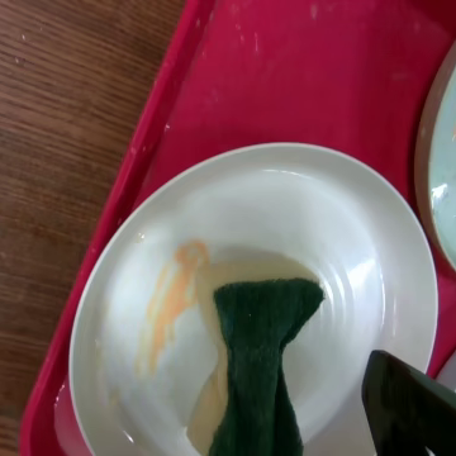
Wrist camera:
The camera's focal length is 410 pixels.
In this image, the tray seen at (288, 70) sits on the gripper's right.
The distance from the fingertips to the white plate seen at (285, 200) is 12.1 cm.
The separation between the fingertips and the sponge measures 11.5 cm.
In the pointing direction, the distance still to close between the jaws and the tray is 13.4 cm.
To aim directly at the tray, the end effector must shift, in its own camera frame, up.
